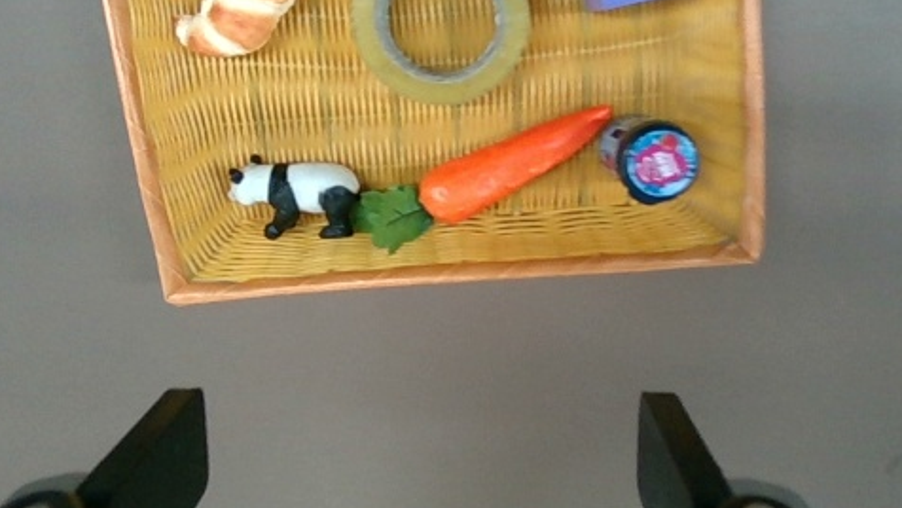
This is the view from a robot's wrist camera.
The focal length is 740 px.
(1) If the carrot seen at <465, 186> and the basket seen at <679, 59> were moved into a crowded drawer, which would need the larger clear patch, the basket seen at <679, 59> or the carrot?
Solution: The basket
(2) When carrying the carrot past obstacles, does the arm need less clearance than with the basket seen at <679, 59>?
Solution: Yes
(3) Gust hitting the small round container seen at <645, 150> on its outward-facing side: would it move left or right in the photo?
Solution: Left
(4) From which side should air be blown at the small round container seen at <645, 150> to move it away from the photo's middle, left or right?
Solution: Left
